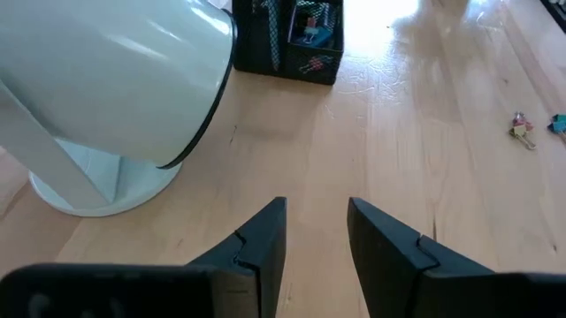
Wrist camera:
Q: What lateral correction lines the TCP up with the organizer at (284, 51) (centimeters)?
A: Just about 1.2cm left.
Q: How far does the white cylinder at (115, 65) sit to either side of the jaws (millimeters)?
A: About 82mm left.
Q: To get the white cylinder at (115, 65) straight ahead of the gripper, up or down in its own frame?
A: It's up in the gripper's frame.
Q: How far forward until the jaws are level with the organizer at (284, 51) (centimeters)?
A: Approx. 19.4cm.
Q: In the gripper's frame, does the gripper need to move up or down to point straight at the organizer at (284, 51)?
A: It's up in the gripper's frame.
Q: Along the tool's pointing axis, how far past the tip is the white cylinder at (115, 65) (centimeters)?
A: It's 3.0cm.
